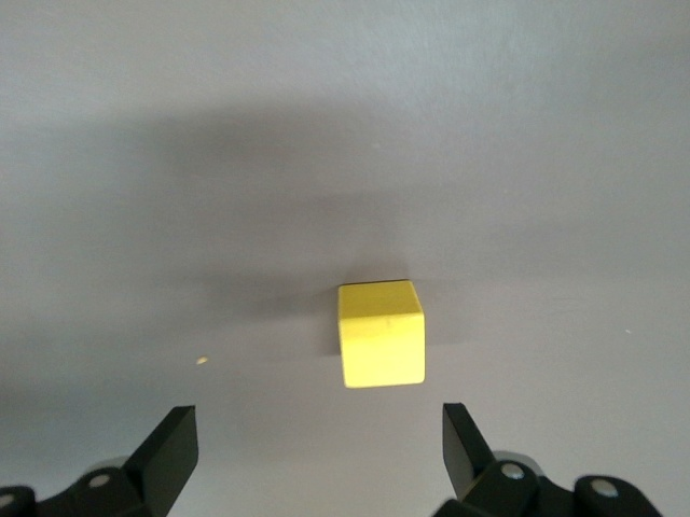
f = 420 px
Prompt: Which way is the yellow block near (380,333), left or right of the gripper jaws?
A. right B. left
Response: A. right

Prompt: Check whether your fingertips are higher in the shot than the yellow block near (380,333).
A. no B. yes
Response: A. no

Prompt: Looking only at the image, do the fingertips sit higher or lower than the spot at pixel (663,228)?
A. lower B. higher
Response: A. lower

